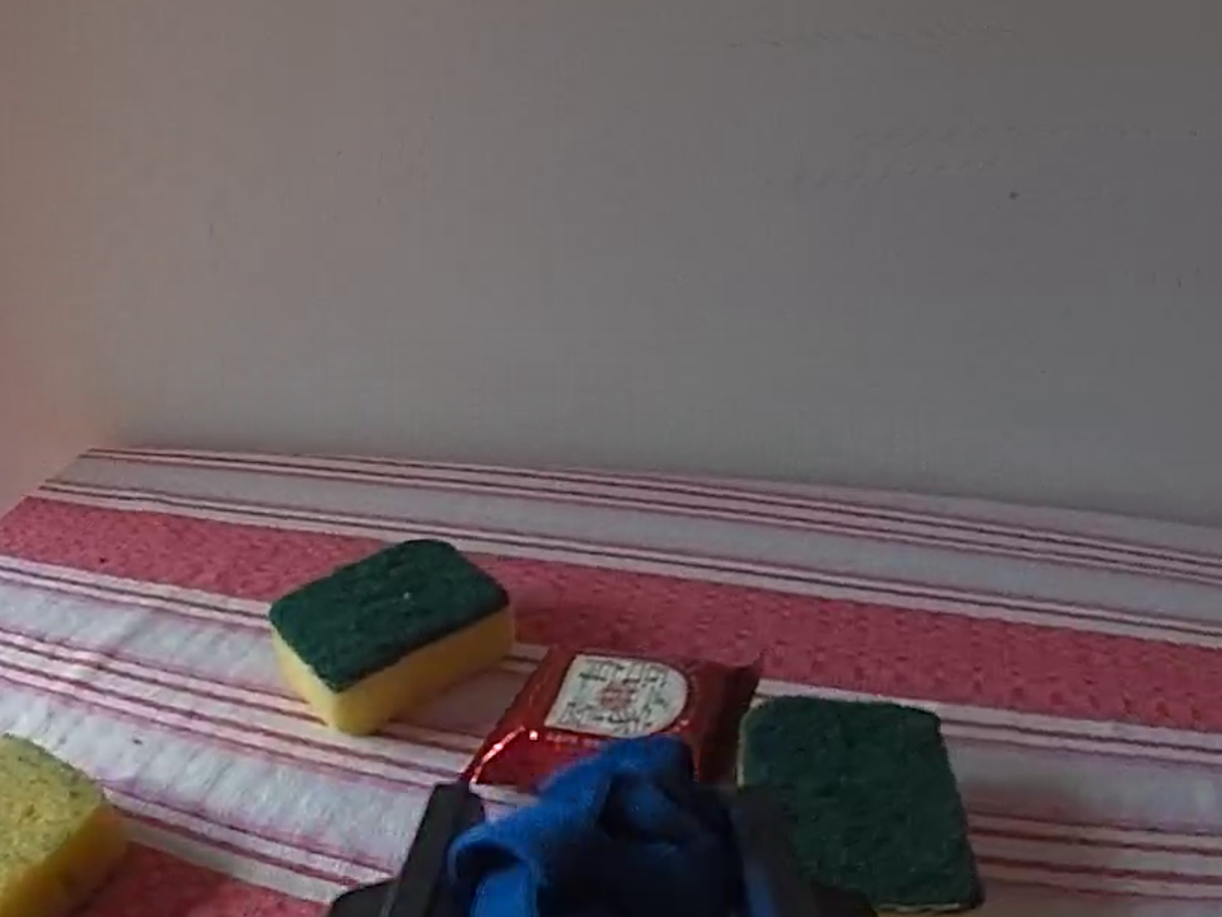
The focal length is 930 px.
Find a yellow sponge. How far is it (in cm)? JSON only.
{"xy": [17, 840], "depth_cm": 20.5}
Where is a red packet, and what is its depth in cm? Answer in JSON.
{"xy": [579, 704], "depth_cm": 25.0}
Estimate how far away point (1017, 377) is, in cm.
37.2
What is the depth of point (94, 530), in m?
0.392
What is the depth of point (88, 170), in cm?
39.7
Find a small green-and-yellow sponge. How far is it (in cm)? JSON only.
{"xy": [403, 621], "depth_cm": 27.8}
